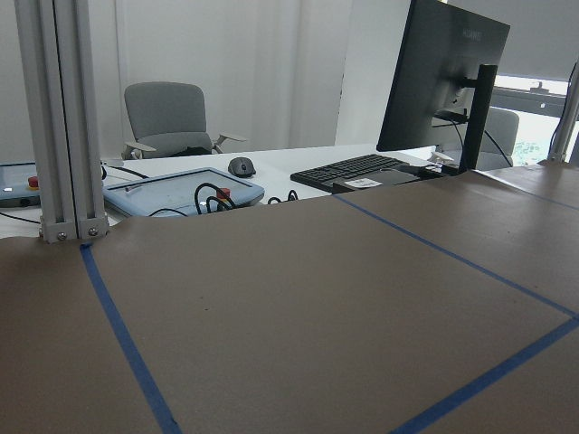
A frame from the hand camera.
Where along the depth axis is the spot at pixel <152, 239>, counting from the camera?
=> From the viewpoint of this photo, the spot at pixel <152, 239> is 506 millimetres away.
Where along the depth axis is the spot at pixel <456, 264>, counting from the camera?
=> From the viewpoint of this photo, the spot at pixel <456, 264> is 510 millimetres away.
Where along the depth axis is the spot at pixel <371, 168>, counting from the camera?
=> From the viewpoint of this photo, the spot at pixel <371, 168> is 1210 millimetres away.
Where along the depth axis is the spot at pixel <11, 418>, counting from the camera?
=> From the viewpoint of this photo, the spot at pixel <11, 418> is 260 millimetres away.
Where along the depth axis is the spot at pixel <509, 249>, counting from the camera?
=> From the viewpoint of this photo, the spot at pixel <509, 249> is 567 millimetres away.
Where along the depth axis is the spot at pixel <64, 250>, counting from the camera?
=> From the viewpoint of this photo, the spot at pixel <64, 250> is 459 millimetres away.
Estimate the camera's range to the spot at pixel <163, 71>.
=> The depth of the spot at pixel <163, 71> is 2229 millimetres.
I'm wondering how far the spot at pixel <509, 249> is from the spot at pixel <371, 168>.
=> The 3D distance between the spot at pixel <371, 168> and the spot at pixel <509, 249> comes to 672 millimetres.
